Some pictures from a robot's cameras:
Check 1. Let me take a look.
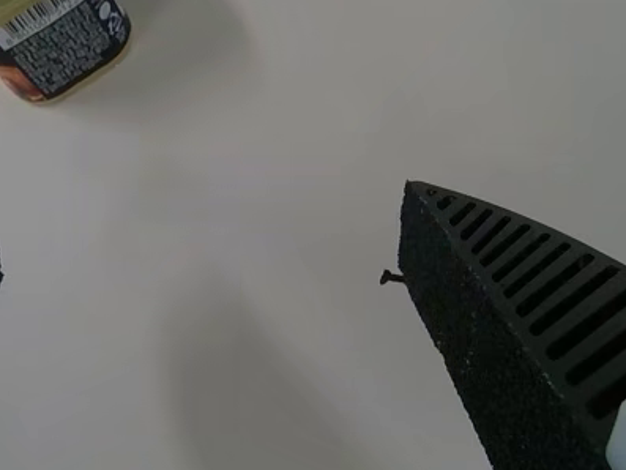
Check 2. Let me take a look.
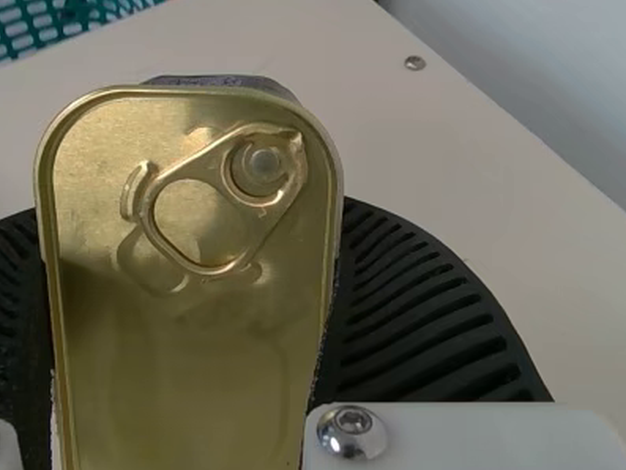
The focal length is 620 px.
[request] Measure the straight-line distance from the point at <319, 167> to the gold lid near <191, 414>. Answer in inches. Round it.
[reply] 2
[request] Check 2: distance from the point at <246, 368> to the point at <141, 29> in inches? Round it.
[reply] 17
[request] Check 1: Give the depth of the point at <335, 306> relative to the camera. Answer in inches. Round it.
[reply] 7
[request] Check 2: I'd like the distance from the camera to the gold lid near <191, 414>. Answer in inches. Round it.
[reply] 4
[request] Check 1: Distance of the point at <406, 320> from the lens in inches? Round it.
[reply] 7
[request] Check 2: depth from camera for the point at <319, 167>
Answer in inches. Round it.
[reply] 4
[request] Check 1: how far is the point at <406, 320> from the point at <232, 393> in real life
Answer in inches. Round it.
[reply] 2
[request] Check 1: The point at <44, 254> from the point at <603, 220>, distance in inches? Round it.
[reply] 7
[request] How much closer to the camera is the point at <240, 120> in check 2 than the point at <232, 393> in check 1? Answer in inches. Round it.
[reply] 3
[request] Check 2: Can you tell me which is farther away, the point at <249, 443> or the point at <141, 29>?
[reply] point at <141, 29>
